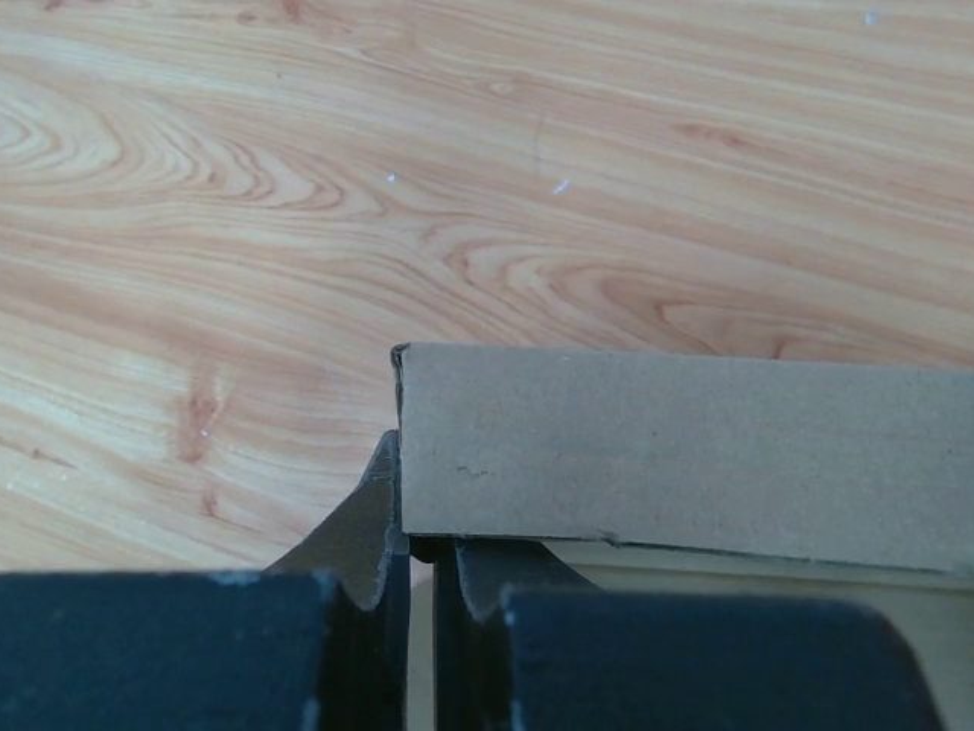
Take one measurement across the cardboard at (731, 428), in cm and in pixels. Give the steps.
Real span ~ 2.5 cm
Opposite edges: (723, 551), (736, 358)
Apparent span = sqrt((736 - 723)**2 + (551 - 358)**2) = 193 px
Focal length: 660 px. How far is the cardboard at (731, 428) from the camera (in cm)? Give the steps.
Depth = focal length * real span / apparent span = 660 * 2.5 / 193 = 8.5 cm
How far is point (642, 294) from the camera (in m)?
0.230
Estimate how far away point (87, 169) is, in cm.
27.6
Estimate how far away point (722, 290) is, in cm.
22.6
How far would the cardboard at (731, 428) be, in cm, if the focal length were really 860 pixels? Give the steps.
Depth = focal length * real span / apparent span = 860 * 2.5 / 193 = 11.1 cm
